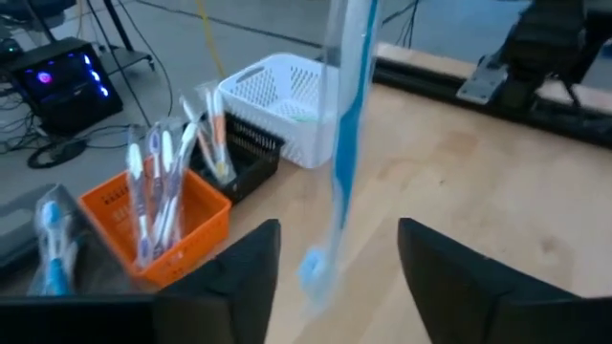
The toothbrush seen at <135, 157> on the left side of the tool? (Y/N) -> Y
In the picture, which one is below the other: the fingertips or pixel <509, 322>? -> pixel <509, 322>
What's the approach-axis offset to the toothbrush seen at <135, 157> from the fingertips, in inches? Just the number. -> 10.4
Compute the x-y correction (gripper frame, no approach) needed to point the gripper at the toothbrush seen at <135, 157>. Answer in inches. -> 8.8 left / 2.1 down
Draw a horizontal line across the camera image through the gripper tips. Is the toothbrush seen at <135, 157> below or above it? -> above
